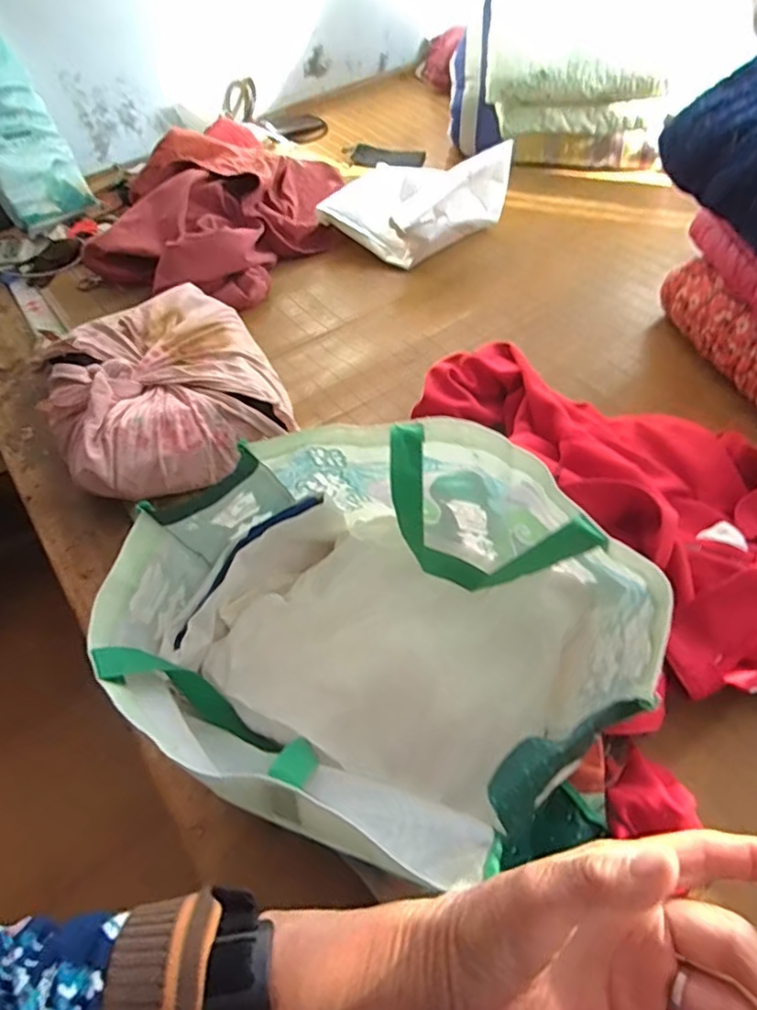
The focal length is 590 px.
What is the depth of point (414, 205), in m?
1.11
